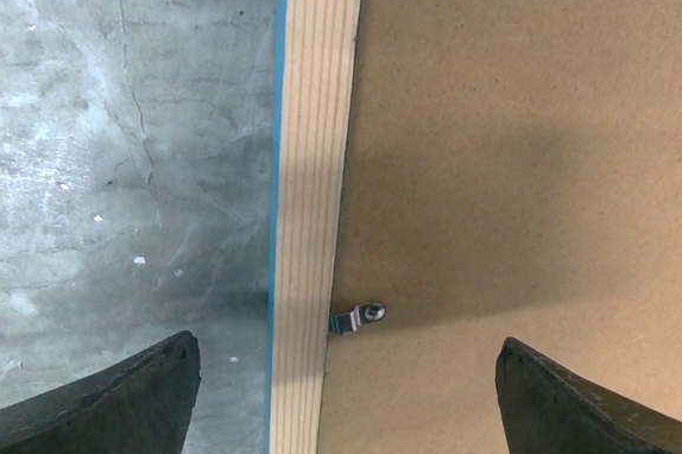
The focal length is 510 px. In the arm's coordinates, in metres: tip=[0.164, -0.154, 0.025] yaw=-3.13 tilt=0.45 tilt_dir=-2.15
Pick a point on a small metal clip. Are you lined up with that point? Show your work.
Small metal clip: at (367, 313)
Where the gripper would land: (337, 318)
Offset right in the image ≈ 0.009 m
Offset up in the image ≈ 0.001 m
Image right, in the arm's axes = (cos(yaw), sin(yaw)) = (cos(-3.13), sin(-3.13)) = (-1.000, -0.012)
Image up, in the arm's axes = (-sin(yaw), cos(yaw)) = (0.012, -1.000)
Move = offset right · image right + offset up · image up = 0.009 · (-1.000, -0.012) + 0.001 · (0.012, -1.000) = (-0.009, -0.001) m
New position = tip + move = (0.164, -0.154) + (-0.009, -0.001) = (0.155, -0.155) m
Distance to move = √((-0.009)² + (-0.001)²) = 0.009 m
Lined up (within 0.02 m)? 0.009 < 0.02, so yes
